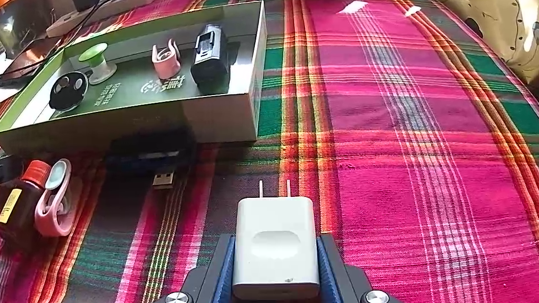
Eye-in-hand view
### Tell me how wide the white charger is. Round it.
3 centimeters.

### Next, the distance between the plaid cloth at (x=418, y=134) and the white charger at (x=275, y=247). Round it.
12 centimeters.

